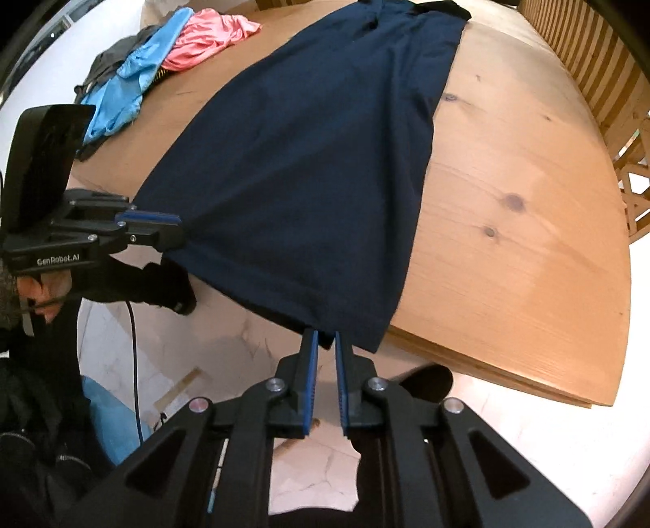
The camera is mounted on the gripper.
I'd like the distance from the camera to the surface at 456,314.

13.8 centimeters.

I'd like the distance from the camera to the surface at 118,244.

12.5 centimeters.

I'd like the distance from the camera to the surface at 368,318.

13.2 centimeters.

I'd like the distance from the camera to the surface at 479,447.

4.5 centimeters.

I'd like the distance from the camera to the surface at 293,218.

15.8 centimeters.

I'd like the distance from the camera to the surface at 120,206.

12.8 centimeters.

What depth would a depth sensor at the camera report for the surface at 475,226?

15.0 centimeters.

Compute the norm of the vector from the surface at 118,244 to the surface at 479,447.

20.6 centimeters.

